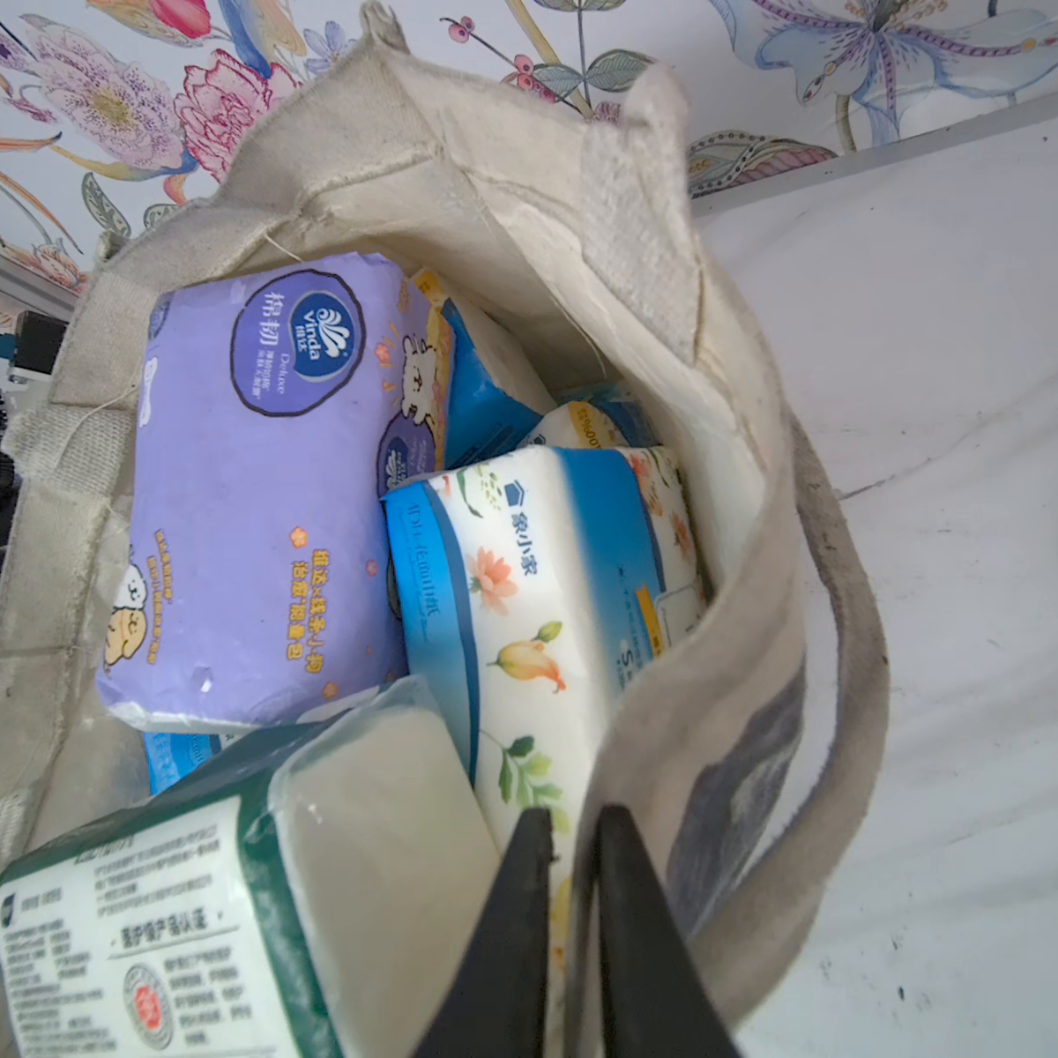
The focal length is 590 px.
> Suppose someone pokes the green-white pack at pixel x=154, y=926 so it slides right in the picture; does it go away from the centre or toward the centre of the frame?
Toward the centre.
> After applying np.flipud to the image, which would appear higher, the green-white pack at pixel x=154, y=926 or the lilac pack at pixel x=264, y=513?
The green-white pack.
